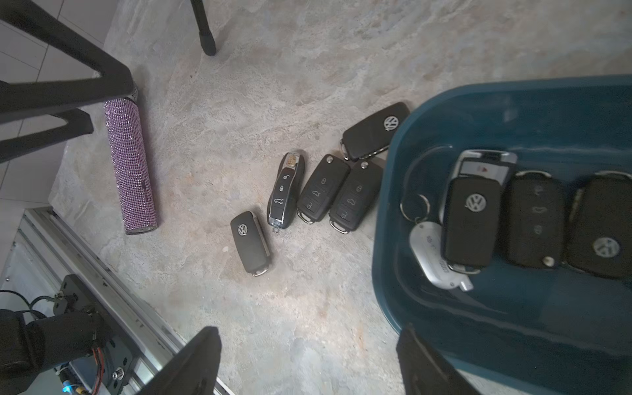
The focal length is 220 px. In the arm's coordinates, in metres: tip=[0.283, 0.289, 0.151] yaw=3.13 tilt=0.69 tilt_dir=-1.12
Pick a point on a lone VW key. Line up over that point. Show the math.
Lone VW key: pixel (250, 241)
Where the gripper would land: (357, 279)
Offset right in the image ≈ -0.116 m
Offset up in the image ≈ 0.036 m
Image right, in the arm's axes = (cos(yaw), sin(yaw)) = (cos(3.13), sin(3.13)) = (-1.000, 0.012)
Image up, in the arm's axes = (-sin(yaw), cos(yaw)) = (-0.012, -1.000)
Move = offset right * image right + offset up * image up = -0.116 * (-1.000, 0.012) + 0.036 * (-0.012, -1.000) = (0.116, -0.037) m
Target = tip + move = (0.283, 0.289) + (0.116, -0.037) = (0.399, 0.252) m
Distance to move = sqrt(0.116^2 + (-0.037)^2) = 0.122 m
Already lined up (within 0.02 m)? 0.122 >= 0.02, so no
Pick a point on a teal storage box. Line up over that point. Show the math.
Teal storage box: pixel (393, 171)
Where the gripper would land: (357, 279)
Offset right in the image ≈ 0.038 m
Offset up in the image ≈ 0.083 m
Image right, in the arm's axes = (cos(yaw), sin(yaw)) = (cos(3.13), sin(3.13)) = (-1.000, 0.012)
Image up, in the arm's axes = (-sin(yaw), cos(yaw)) = (-0.012, -1.000)
Move = offset right * image right + offset up * image up = 0.038 * (-1.000, 0.012) + 0.083 * (-0.012, -1.000) = (-0.039, -0.083) m
Target = tip + move = (0.283, 0.289) + (-0.039, -0.083) = (0.244, 0.206) m
Distance to move = sqrt((-0.039)^2 + (-0.083)^2) = 0.092 m
Already lined up (within 0.02 m)? 0.092 >= 0.02, so no
